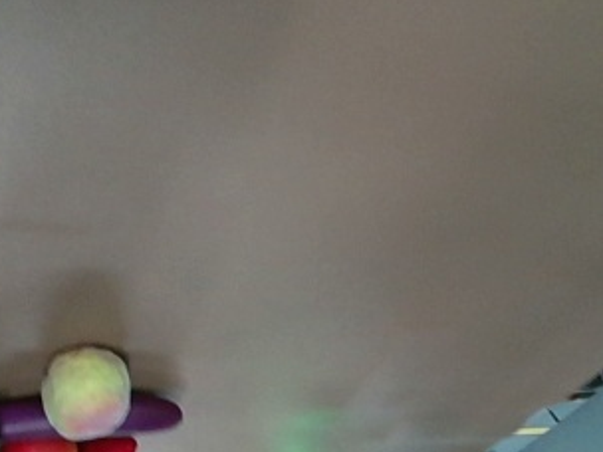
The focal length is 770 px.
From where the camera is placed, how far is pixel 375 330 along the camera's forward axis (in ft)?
2.436

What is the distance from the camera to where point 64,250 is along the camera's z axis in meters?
0.539

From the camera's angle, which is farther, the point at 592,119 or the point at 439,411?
the point at 439,411

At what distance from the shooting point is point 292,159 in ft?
1.723

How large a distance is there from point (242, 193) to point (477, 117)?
0.553ft

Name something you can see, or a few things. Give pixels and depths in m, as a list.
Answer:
- eggplant [149,419]: 0.725 m

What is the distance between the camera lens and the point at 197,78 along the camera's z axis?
450mm

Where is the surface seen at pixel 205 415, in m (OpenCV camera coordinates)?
(-0.103, 0.202, 0.802)

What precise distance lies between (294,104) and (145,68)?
0.098 m

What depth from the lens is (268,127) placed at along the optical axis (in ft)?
1.628

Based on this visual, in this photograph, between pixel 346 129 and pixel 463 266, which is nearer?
pixel 346 129

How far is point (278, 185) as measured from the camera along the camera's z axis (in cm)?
54.2

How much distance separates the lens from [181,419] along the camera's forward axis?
75.7 centimetres

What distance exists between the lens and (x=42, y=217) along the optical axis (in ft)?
1.669

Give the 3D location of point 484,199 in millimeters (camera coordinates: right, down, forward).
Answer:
(143, -20, 615)

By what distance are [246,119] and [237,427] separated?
1.522 feet

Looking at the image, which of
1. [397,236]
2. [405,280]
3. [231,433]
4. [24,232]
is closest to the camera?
[24,232]

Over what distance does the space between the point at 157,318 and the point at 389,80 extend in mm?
282
